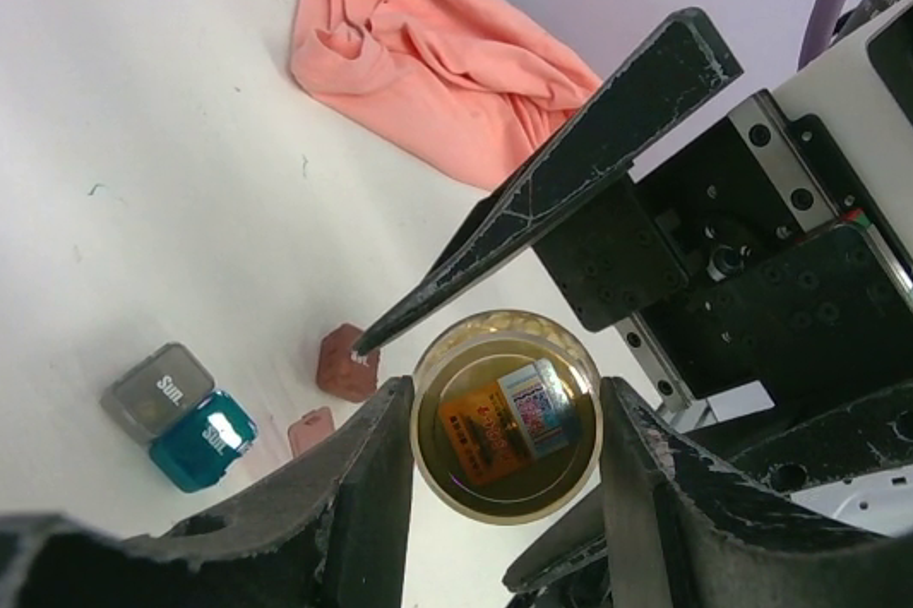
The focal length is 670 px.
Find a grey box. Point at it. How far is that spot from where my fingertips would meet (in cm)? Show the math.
Where the fingertips would meet: pixel (506, 392), depth ≈ 14.9 cm
Grey box: pixel (161, 391), depth ≈ 27.7 cm
Ahead = object depth − fingertip depth = 27.7 − 14.9 = 12.8 cm
Right of the fingertips ≈ -14.6 cm
Down from the fingertips ≈ 1.7 cm
Straight-line distance = √(ahead² + right² + down²) = √(12.8² + (-14.6)² + 1.7²) = 19.5 cm
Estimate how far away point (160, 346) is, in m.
0.307
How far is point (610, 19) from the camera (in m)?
0.728
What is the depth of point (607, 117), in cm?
16.7
